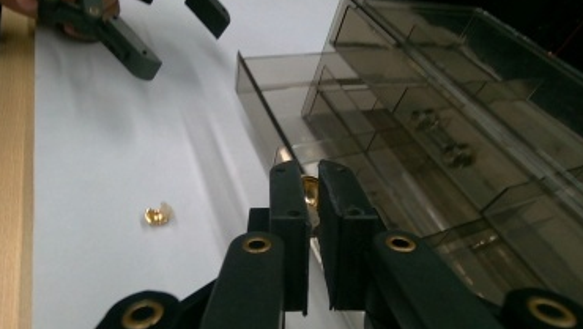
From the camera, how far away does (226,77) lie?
0.307 m

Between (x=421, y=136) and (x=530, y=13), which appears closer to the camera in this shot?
(x=421, y=136)

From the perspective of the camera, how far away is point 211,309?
5.2 cm

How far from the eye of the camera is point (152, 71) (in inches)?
8.62

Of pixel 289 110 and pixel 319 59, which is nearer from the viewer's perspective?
pixel 319 59

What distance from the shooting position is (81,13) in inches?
8.03

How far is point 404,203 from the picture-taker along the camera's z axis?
19.9 centimetres

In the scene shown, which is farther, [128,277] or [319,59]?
[319,59]

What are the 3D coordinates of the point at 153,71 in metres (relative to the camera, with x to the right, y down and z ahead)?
(-0.090, -0.061, 0.220)

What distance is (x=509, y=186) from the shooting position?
14.5cm

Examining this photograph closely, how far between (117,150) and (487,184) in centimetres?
21.4

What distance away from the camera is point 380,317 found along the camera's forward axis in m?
0.070

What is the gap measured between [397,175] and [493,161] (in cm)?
5.7

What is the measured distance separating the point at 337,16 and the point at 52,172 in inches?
7.98

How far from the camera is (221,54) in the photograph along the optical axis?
0.332 metres

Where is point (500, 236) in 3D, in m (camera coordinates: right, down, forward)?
(0.091, 0.032, 0.151)

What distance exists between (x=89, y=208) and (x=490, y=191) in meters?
0.206

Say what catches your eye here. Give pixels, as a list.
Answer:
- small brass fitting [309, 192]
